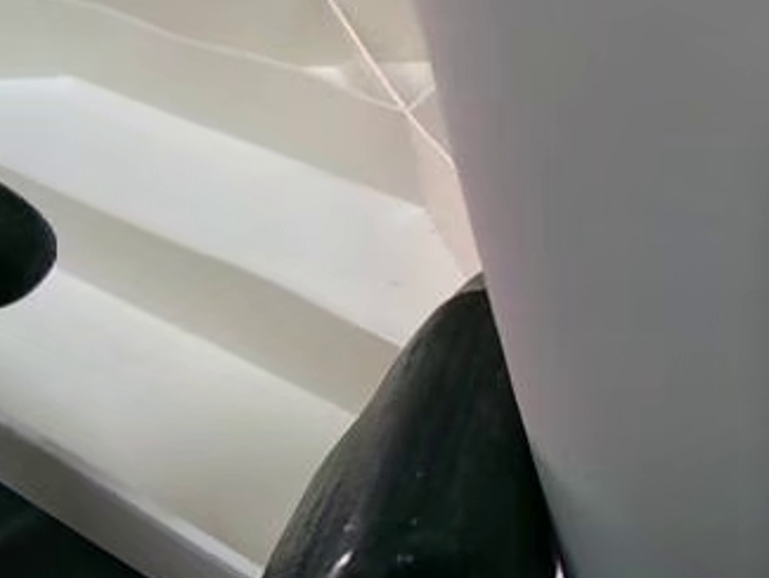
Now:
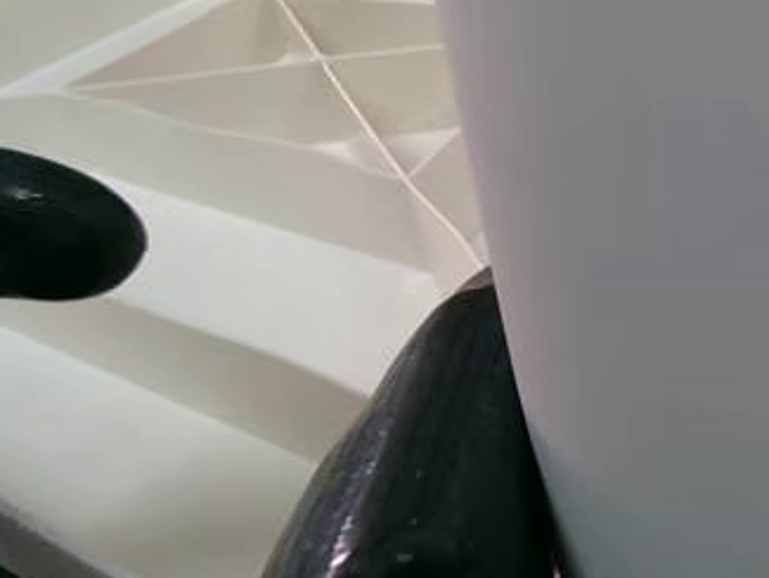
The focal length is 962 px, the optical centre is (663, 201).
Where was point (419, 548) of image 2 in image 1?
on the gripper
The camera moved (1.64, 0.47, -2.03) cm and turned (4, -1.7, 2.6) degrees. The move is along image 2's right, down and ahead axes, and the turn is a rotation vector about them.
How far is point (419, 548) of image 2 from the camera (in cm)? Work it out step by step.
In image 1: it moves with the camera, so can't triangulate
Estimated depth ~ 5.5 cm
